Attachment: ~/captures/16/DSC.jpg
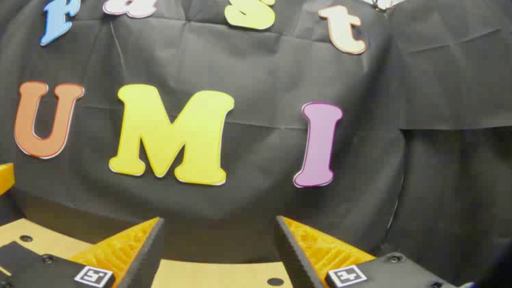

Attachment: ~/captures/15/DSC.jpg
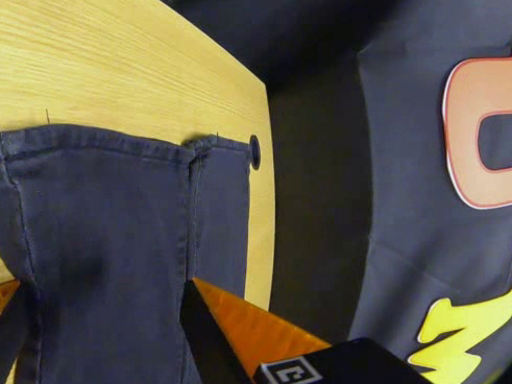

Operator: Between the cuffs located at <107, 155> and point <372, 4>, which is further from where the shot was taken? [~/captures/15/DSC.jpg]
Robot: point <372, 4>
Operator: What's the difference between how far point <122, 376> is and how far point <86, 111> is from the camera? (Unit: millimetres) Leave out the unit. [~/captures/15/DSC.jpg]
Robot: 28
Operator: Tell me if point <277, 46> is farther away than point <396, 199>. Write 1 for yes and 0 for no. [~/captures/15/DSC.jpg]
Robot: 1
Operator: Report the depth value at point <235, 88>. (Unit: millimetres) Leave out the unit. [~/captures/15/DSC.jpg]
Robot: 444
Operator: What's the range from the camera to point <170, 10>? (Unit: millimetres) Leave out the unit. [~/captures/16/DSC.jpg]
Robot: 618
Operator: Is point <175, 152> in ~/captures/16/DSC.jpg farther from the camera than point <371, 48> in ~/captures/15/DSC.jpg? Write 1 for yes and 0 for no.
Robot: 1
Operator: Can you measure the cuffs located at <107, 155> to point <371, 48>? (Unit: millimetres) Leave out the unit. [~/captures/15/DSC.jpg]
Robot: 530
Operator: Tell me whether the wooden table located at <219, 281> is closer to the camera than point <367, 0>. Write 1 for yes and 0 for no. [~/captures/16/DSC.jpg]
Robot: 1
